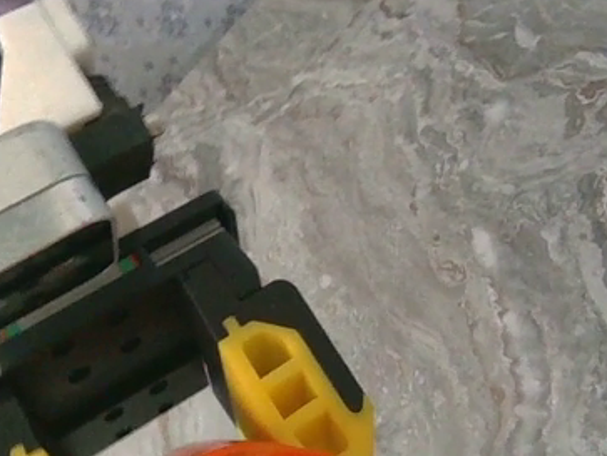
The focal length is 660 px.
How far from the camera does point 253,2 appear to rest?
81.5 centimetres

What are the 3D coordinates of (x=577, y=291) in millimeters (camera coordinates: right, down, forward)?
(155, 37, 394)

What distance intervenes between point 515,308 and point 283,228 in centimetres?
20.1

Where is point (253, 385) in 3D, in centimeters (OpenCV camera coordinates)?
(-1.3, 3.9, 16.1)

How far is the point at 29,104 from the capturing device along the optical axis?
0.405 ft

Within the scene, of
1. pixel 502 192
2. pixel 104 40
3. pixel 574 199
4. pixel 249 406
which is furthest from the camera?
pixel 104 40

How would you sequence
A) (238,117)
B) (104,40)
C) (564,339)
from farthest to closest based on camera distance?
(104,40) → (238,117) → (564,339)

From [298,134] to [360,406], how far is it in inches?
17.55

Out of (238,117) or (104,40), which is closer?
(238,117)

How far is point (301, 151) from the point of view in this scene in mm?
575

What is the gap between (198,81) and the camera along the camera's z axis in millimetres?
727

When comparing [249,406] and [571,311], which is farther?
[571,311]

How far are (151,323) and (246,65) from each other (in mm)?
551

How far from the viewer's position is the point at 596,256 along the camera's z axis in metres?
0.40

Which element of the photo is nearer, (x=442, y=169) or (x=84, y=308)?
(x=84, y=308)

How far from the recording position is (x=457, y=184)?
475mm

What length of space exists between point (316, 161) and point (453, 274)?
0.17 metres

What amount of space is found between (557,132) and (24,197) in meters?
0.41

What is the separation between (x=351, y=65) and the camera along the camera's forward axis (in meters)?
0.60

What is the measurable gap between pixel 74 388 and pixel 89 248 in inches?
2.60

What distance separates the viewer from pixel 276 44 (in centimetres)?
68.3

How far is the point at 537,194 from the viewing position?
0.44m

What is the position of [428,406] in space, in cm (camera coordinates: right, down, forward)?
(7.4, 10.7, 39.9)
